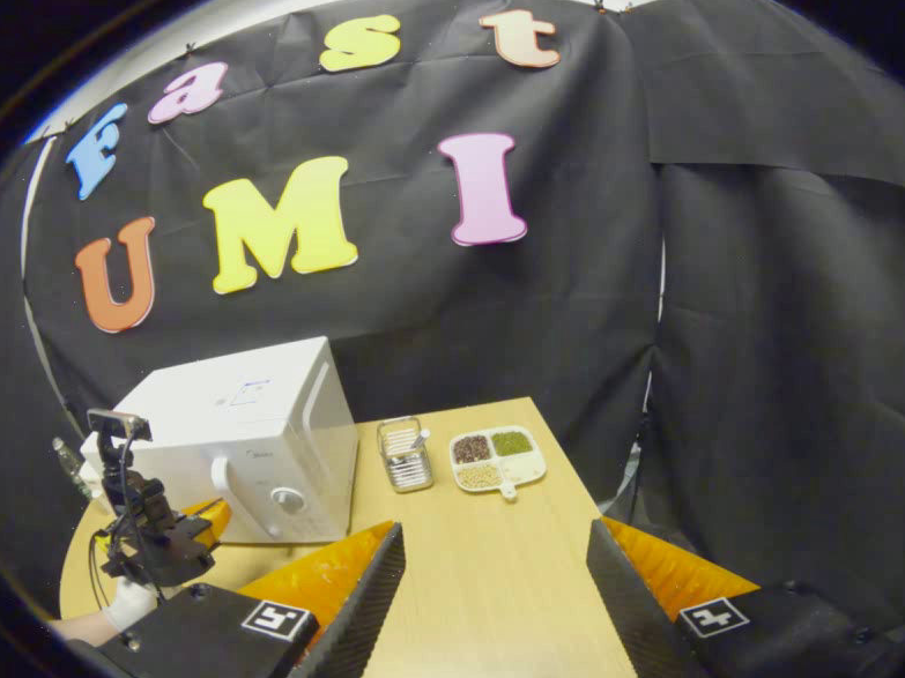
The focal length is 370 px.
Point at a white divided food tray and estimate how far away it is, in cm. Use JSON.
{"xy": [520, 466], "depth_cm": 65.0}
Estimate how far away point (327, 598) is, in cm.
7.9
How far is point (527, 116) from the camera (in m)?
0.622
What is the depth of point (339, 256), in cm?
73.8
